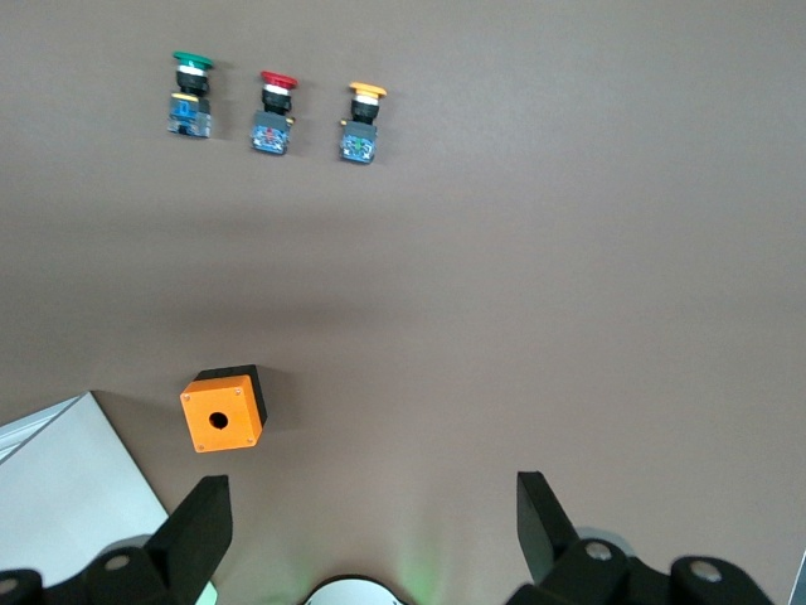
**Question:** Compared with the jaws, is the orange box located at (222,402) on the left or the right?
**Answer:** left

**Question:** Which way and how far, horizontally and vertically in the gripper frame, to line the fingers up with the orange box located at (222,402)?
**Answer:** left 7.7 inches, down 3.8 inches

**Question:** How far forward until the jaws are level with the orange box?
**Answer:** about 15.1 inches

